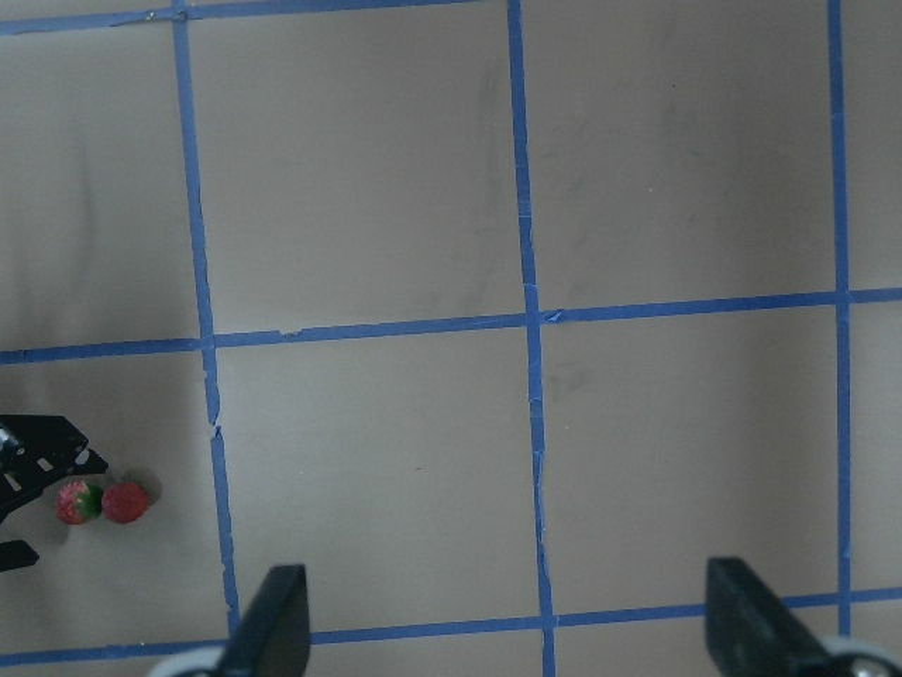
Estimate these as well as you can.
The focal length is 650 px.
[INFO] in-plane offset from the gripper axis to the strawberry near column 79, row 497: Left 0.285 metres, down 0.087 metres.
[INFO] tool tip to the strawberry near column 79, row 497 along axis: 0.301 metres.
